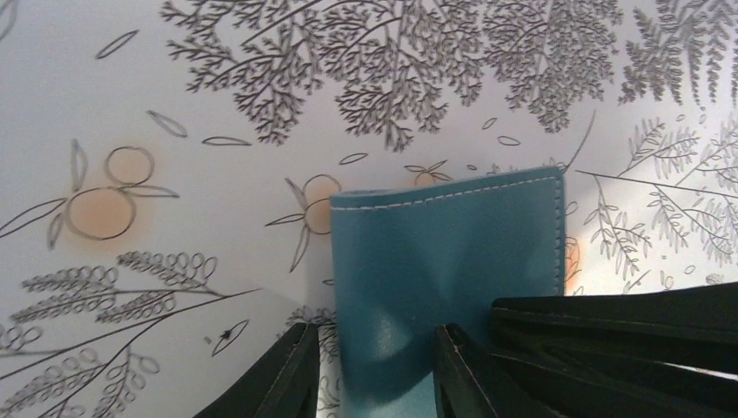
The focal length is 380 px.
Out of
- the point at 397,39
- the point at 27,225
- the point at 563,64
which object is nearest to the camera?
the point at 27,225

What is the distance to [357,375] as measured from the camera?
3.50 inches

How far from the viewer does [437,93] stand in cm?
10.4

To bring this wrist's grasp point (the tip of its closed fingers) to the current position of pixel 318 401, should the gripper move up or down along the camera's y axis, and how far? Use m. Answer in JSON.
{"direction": "down", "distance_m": 0.017}

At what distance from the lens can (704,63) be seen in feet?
0.51

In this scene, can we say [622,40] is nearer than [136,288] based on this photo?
No

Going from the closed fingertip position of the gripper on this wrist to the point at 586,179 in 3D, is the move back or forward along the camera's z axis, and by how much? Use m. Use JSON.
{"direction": "forward", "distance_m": 0.039}

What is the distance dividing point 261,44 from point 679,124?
16.7 centimetres

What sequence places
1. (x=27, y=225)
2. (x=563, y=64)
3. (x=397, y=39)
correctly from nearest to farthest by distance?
(x=27, y=225)
(x=397, y=39)
(x=563, y=64)

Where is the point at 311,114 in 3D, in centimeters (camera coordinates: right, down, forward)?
(-1.4, -2.2, 9.0)

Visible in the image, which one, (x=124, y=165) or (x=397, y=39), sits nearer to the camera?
(x=124, y=165)

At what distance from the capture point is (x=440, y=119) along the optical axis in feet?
0.35

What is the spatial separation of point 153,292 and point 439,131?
0.266ft

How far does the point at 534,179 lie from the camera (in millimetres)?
104

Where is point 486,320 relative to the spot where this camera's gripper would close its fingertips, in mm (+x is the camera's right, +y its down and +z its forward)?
(29, -5, 5)

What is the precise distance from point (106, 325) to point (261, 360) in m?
0.04

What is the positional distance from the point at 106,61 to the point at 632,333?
0.12m

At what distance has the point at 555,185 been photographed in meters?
0.11

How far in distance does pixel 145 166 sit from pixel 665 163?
0.18m

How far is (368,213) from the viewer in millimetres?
84

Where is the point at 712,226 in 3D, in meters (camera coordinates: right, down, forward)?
(0.161, 0.009, 0.176)

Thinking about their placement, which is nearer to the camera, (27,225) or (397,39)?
(27,225)

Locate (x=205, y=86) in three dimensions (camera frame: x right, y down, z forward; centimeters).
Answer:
(-3.5, -2.6, 8.0)

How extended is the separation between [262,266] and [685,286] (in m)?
0.19

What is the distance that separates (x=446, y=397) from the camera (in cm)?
8.8

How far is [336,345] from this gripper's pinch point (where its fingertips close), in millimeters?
13

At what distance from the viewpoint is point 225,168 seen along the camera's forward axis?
84mm
